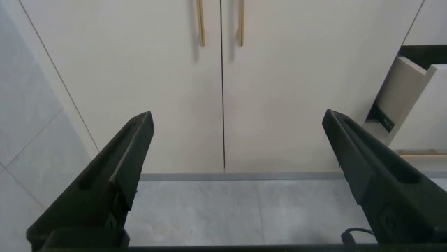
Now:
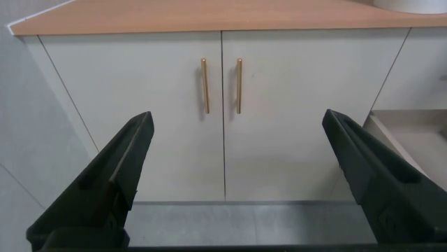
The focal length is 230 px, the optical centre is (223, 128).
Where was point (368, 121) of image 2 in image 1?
[395, 65]
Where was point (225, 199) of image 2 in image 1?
[224, 170]
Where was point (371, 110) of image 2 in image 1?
[401, 48]
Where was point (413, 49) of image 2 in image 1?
out of view
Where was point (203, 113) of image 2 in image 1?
[198, 50]
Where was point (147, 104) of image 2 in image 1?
[130, 38]
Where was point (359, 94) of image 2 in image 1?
[387, 22]
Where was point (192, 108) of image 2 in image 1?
[184, 44]
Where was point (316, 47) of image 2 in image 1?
out of view
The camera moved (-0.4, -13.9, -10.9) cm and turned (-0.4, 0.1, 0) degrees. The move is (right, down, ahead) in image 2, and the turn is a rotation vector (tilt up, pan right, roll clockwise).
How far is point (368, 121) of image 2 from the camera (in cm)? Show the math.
Match in image 1: (395, 65)
Lens distortion: small
With the camera's turn undone = (395, 65) rotated by (0.4, -0.1, 0) degrees = (395, 63)
Parallax in y = 63 - 121 = -58 px
Pixels from centre = 63 - 128 = -65 px
Depth = (focal length * move down - pixels from centre * move ahead) / parallax = (230 * (-13.9) - (-65) * (-10.9)) / (-58) = (-3197 - 708.5) / (-58) = -3905.5 / (-58) = 67.3 cm
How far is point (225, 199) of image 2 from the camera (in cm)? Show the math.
Match in image 1: (224, 170)
Lens distortion: small
With the camera's turn undone = (224, 170) rotated by (0.4, -0.1, 0) degrees = (224, 168)
Parallax in y = 168 - 199 = -31 px
Pixels from centre = 168 - 128 = 40 px
Depth = (focal length * move down - pixels from centre * move ahead) / parallax = (230 * (-13.9) - 40 * (-10.9)) / (-31) = (-3197 - (-436)) / (-31) = -2761 / (-31) = 89.1 cm
